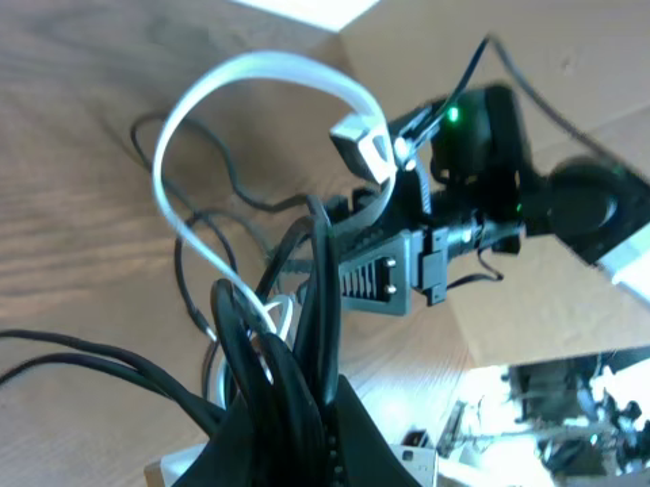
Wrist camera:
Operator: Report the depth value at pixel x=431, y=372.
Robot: Approximately 82.8 cm
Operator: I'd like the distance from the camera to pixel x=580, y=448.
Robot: Approximately 342.9 cm
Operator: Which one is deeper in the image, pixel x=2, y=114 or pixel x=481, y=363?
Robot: Pixel x=481, y=363
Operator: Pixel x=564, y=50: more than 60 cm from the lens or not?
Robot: Yep
